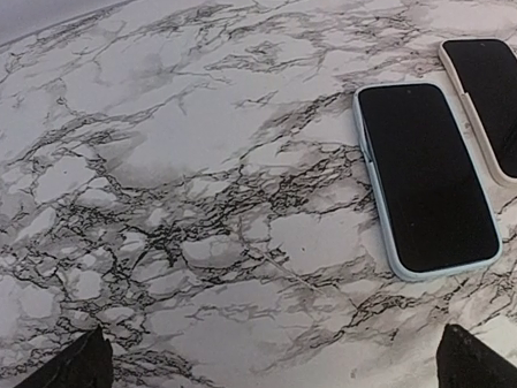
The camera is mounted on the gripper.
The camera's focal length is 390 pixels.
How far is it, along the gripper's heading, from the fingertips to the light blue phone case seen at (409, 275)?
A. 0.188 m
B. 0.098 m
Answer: B
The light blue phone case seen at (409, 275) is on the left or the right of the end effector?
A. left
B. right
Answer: B
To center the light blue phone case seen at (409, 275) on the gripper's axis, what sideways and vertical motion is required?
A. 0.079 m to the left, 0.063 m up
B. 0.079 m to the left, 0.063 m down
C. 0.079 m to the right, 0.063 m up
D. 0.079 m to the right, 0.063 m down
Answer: D
